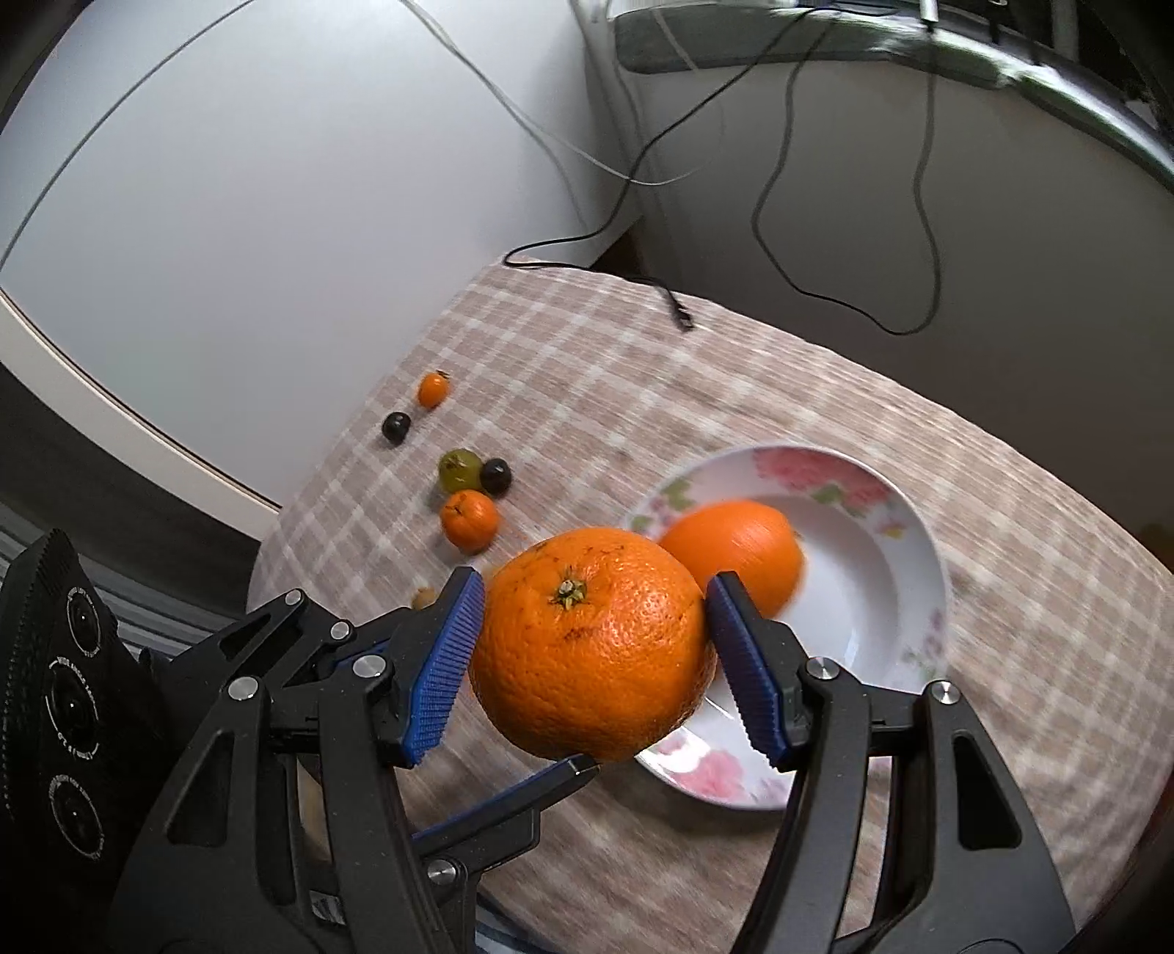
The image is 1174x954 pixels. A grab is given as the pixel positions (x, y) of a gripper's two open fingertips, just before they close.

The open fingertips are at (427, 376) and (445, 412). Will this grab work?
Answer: Yes

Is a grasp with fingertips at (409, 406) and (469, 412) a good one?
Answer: No

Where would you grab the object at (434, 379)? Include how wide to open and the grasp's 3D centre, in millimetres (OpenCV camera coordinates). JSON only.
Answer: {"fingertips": [[412, 385], [470, 387]], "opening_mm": 68, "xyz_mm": [-126, -65, 362]}

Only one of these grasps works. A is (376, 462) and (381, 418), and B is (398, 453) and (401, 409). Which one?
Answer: B

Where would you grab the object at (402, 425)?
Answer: [[375, 445], [426, 415]]

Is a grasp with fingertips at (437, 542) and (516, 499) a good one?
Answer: Yes

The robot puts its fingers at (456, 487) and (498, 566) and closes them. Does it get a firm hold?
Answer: No

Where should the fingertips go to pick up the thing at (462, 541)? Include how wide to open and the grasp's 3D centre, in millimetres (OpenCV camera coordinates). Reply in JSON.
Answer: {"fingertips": [[443, 543], [508, 500]], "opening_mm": 53, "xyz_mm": [-74, 38, 284]}

